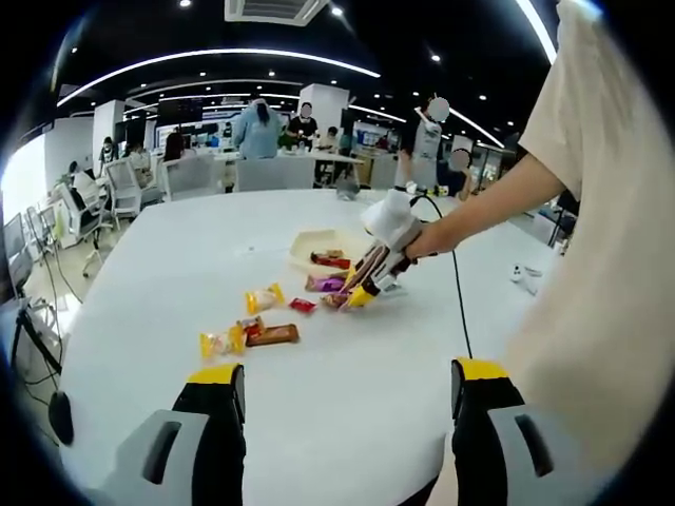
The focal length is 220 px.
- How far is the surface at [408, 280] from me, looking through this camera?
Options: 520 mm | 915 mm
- 520 mm
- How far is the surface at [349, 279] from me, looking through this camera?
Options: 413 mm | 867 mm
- 413 mm
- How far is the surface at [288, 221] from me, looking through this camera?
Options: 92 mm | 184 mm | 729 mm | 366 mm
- 729 mm
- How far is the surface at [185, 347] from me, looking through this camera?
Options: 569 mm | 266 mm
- 266 mm
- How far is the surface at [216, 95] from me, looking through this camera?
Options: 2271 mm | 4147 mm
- 4147 mm
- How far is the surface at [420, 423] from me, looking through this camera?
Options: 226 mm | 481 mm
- 226 mm
